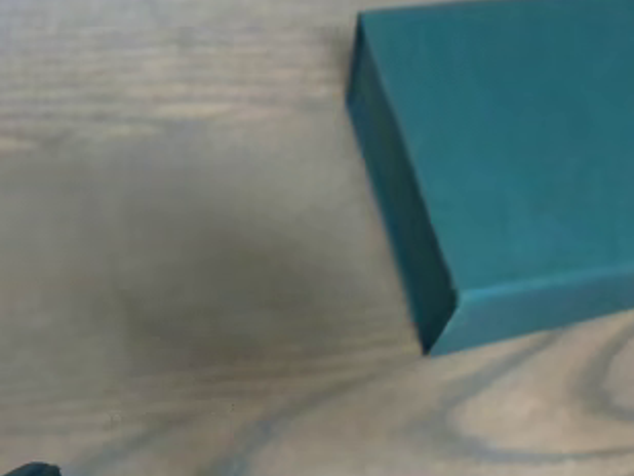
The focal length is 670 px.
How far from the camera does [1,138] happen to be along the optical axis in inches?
16.51

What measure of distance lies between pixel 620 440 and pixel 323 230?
20.9 cm

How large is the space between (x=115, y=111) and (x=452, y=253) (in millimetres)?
242

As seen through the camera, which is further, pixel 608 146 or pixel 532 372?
pixel 532 372

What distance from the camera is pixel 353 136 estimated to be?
439 millimetres

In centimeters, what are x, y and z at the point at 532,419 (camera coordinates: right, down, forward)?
(12.0, 10.1, 35.8)

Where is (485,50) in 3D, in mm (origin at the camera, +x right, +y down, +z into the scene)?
(94, -104, 367)

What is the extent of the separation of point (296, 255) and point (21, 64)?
0.725 ft

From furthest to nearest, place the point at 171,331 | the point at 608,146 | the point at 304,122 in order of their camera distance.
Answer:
the point at 304,122 > the point at 171,331 > the point at 608,146

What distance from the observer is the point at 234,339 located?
369 millimetres

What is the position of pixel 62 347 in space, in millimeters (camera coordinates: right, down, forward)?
(-134, 58, 362)

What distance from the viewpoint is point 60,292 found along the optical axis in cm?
37.6

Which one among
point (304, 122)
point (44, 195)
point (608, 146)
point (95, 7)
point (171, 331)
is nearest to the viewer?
point (608, 146)

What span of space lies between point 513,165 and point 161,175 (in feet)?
0.689

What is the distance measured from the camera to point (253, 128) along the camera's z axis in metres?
0.436

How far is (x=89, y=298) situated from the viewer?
0.375 metres

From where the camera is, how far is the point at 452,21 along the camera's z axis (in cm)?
37.4

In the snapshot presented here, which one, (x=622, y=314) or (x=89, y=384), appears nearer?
(x=89, y=384)

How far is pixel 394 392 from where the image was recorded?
361 millimetres

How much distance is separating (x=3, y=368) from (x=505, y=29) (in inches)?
12.90

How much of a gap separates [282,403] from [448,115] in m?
0.175

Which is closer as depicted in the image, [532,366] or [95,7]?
[532,366]

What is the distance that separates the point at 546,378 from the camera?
0.370m
